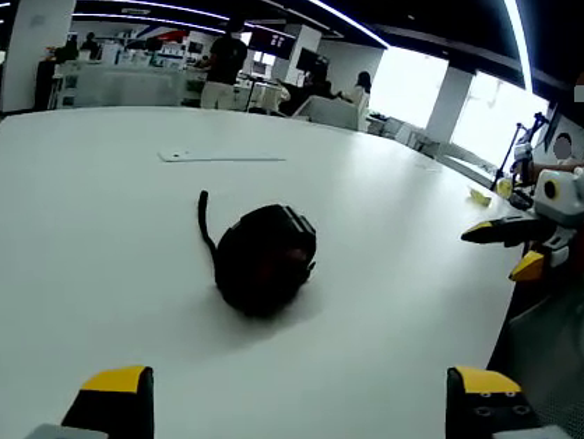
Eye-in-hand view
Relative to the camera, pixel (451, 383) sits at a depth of 0.09 metres.
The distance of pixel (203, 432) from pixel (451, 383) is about 0.15 metres.
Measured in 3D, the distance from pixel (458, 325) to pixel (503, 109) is 5.99 metres.
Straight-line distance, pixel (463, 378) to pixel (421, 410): 0.14 metres.
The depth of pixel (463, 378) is 0.09 metres.
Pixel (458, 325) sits 0.30 metres from the camera.
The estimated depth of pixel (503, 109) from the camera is 4.29 metres.
